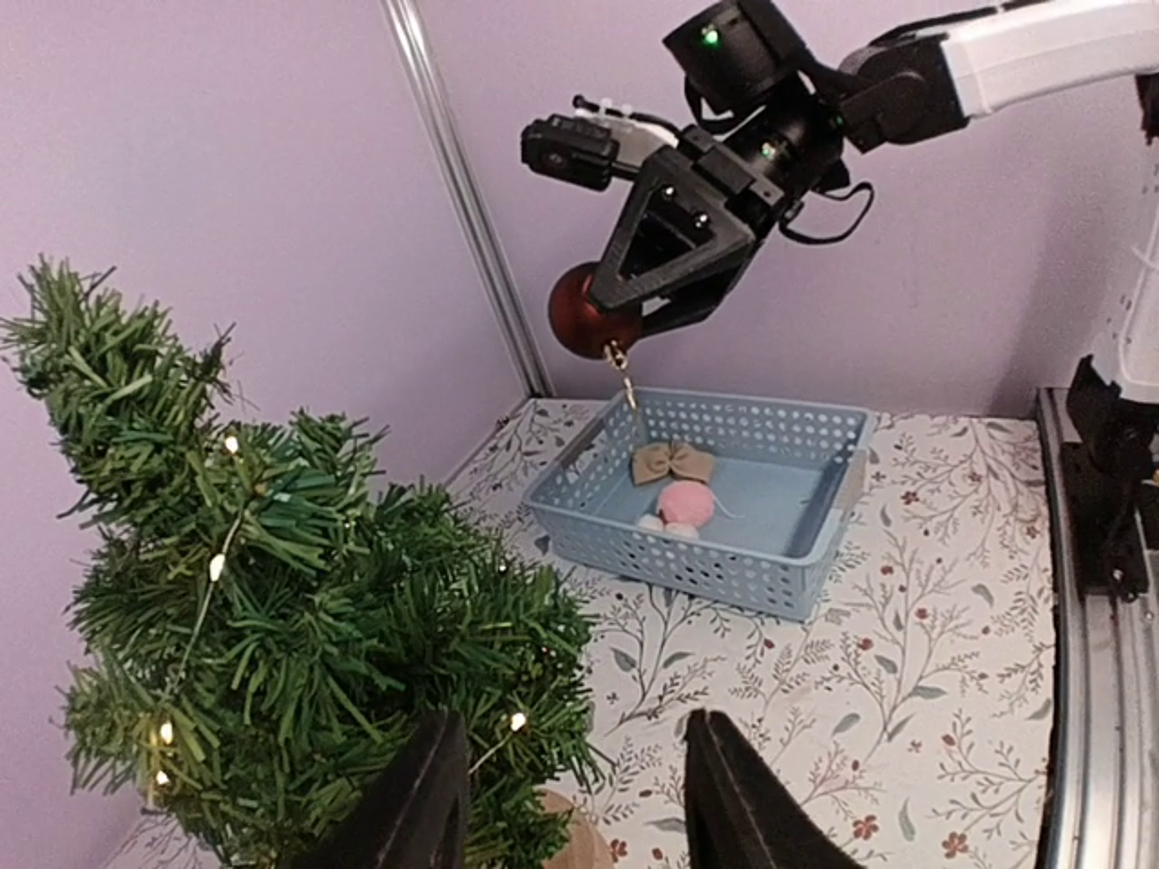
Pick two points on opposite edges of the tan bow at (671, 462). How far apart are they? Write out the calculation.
True size ~ 9.3 cm
Edges: (632, 464), (713, 461)
Size in the image = sqrt((713 - 632)**2 + (464 - 461)**2) = 81 px
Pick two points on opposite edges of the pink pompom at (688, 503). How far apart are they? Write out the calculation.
True size ~ 5.5 cm
Edges: (659, 498), (714, 508)
Size in the image = sqrt((714 - 659)**2 + (508 - 498)**2) = 56 px
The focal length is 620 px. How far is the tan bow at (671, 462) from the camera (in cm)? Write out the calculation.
Distance = focal length * true size / size in the image = 620 * 9.3 / 81 = 71.2 cm
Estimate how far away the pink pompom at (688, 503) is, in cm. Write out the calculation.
Distance = focal length * true size / size in the image = 620 * 5.5 / 56 = 60.9 cm
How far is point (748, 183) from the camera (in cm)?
27.0
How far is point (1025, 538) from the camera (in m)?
0.448
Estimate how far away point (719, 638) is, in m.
0.488
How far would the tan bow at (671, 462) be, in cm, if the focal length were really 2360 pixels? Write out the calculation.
Distance = focal length * true size / size in the image = 2360 * 9.3 / 81 = 271.0 cm
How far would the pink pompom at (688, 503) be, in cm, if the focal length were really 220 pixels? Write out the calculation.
Distance = focal length * true size / size in the image = 220 * 5.5 / 56 = 21.6 cm
